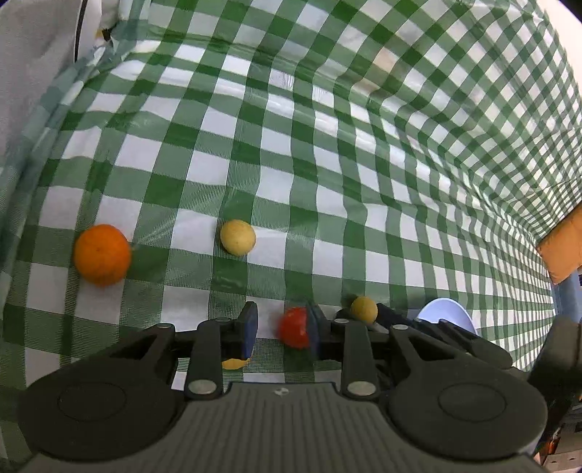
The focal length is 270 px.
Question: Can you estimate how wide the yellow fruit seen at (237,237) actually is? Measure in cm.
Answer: Roughly 2.7 centimeters

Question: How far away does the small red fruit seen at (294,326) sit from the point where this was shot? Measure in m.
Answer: Roughly 0.184 meters

